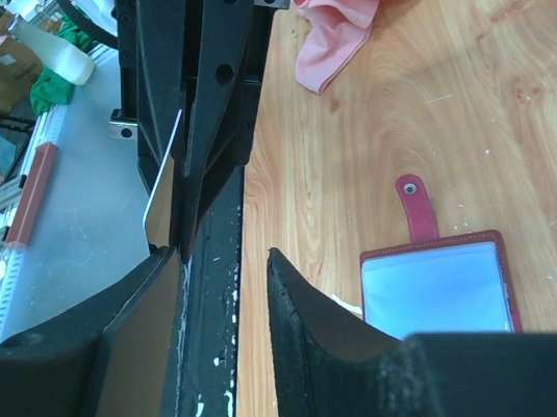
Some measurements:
**Question:** Is it the case that the point at (452, 152) lies farther from the camera than the point at (244, 205)?
A) No
B) Yes
**Answer:** A

**Question:** depth check: the point at (188, 97) vs the point at (321, 222), which is farther
A) the point at (321, 222)
B) the point at (188, 97)
**Answer:** A

**Question:** Which is further into the scene, the point at (253, 103) or the point at (327, 382)?
A) the point at (327, 382)
B) the point at (253, 103)
**Answer:** B

